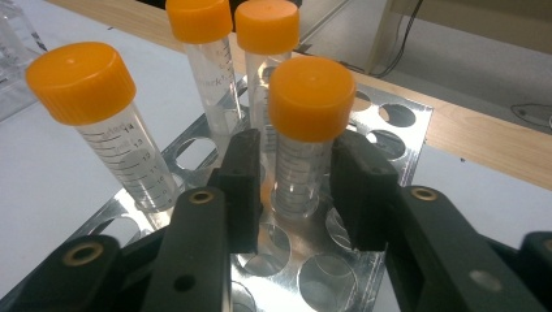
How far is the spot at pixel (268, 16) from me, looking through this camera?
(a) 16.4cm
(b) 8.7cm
b
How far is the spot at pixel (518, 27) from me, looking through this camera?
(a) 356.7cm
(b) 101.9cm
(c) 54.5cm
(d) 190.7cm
b
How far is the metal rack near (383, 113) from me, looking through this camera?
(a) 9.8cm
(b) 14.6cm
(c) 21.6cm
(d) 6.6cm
b
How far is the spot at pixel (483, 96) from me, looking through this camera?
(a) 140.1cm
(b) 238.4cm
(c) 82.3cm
a
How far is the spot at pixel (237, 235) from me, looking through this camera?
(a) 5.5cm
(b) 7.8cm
b
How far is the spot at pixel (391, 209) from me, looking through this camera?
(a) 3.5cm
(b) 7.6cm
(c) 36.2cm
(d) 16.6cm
b
